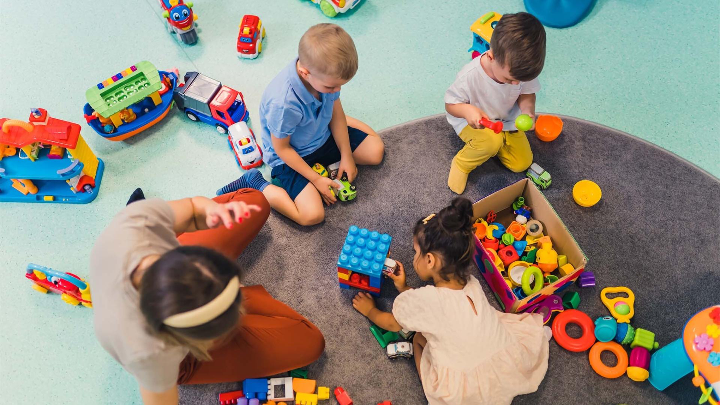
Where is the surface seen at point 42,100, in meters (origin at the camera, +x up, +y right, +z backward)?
(0.31, -0.95, -1.62)

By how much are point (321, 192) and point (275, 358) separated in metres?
0.44

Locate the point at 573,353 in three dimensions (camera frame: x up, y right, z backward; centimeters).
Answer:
(-35, 49, -124)

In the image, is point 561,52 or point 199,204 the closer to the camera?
point 199,204

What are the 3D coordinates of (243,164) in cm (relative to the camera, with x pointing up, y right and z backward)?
(10, -32, -147)

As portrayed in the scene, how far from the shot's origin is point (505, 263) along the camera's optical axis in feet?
4.27

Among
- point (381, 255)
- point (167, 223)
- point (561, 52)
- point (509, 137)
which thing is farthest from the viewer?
point (561, 52)

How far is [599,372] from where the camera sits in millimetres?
1207

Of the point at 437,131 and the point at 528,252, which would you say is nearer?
the point at 528,252

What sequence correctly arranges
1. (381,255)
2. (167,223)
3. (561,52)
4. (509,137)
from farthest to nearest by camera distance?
(561,52) > (509,137) > (381,255) > (167,223)

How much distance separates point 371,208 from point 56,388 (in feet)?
2.78

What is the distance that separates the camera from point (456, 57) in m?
1.69

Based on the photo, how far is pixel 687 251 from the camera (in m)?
1.35

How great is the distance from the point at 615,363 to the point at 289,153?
894 millimetres

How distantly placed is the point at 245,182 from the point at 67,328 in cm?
55

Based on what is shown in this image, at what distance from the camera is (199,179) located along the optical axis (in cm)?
149

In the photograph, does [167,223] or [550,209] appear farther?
[550,209]

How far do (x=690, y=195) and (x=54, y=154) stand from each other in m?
1.66

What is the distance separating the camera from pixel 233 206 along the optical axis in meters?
0.90

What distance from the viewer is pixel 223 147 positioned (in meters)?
1.54

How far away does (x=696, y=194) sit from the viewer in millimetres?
1428

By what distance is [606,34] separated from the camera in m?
1.73

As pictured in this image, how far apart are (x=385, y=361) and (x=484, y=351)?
259 millimetres
